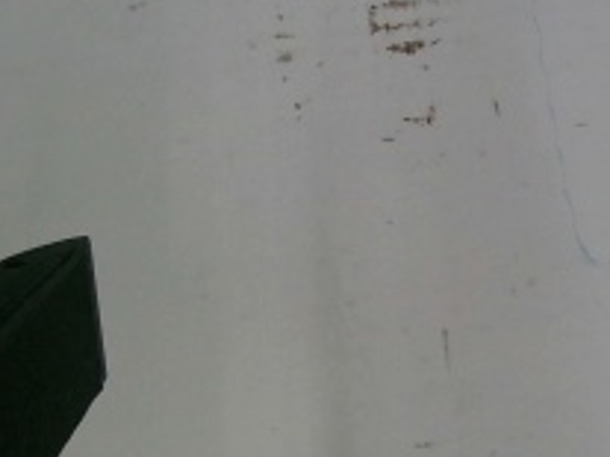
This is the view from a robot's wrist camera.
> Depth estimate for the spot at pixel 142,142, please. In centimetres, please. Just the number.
27.0
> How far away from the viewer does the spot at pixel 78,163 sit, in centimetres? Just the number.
26.8
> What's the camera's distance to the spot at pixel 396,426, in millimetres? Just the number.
253
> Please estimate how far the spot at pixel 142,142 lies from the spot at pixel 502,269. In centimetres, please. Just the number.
16.0
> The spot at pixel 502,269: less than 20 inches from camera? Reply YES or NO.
YES
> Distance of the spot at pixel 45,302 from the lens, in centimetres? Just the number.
8.2
